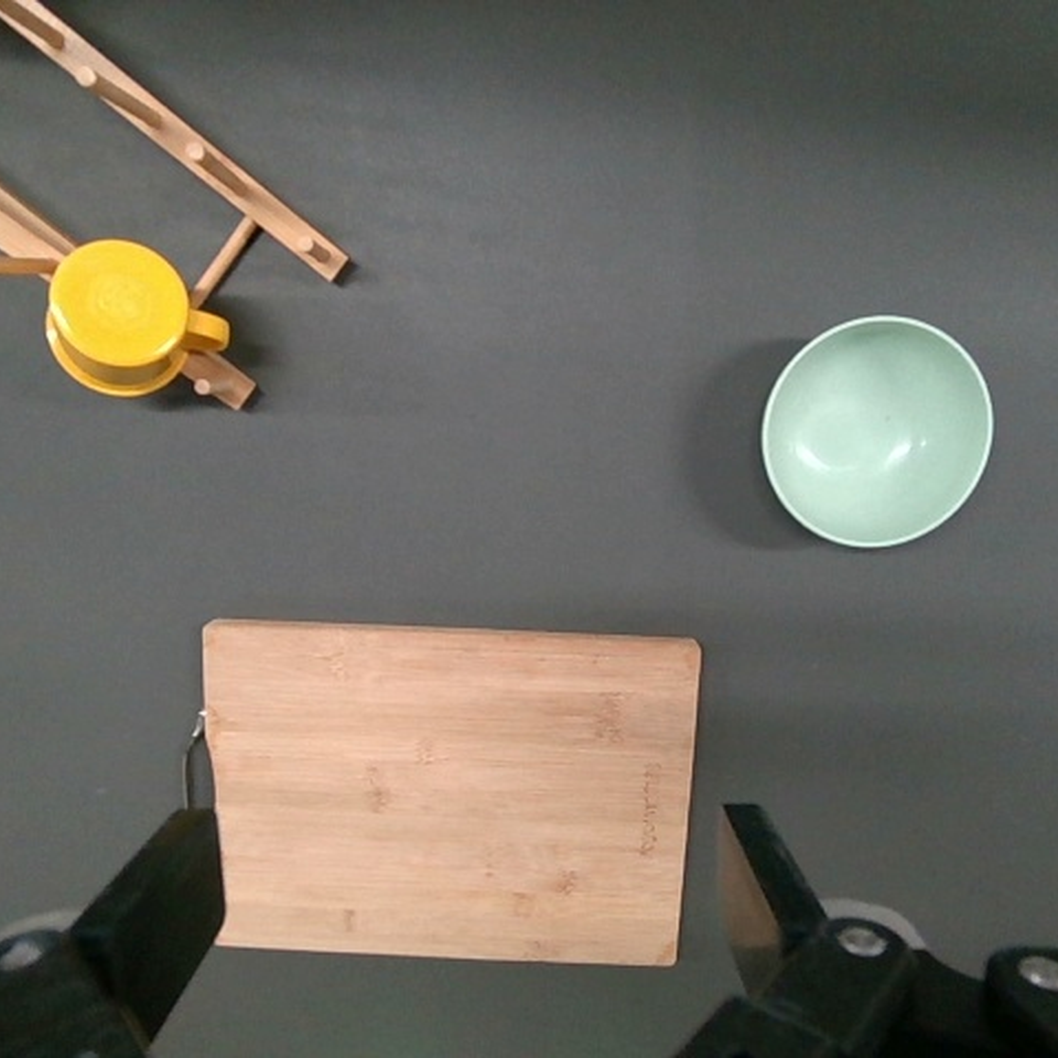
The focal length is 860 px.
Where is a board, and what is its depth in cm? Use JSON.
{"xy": [439, 792], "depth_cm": 58.2}
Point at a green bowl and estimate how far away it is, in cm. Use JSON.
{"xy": [876, 435], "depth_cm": 53.7}
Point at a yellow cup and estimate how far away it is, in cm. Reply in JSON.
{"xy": [126, 325], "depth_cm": 44.1}
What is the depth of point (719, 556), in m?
0.566
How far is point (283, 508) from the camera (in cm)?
56.4
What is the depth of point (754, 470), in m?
0.556
